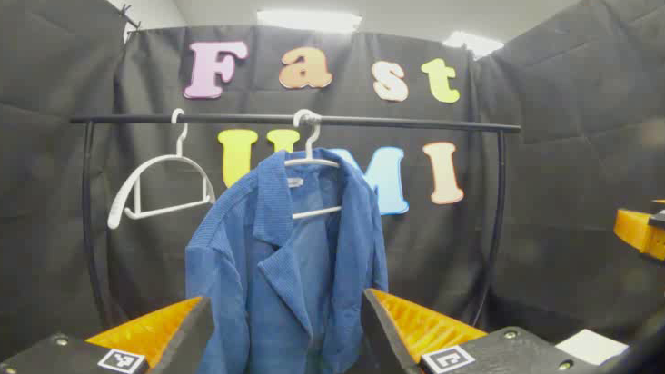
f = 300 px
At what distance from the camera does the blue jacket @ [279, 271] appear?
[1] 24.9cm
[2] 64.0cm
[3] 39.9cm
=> [3]
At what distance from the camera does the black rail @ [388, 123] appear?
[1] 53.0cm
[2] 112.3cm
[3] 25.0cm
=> [1]
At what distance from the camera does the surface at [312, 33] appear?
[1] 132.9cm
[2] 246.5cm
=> [1]
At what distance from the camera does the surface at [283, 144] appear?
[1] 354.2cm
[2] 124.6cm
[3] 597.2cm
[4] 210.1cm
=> [2]
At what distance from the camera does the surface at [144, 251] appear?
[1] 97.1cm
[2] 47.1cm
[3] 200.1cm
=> [1]
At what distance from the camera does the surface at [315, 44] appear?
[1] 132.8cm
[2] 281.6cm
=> [1]
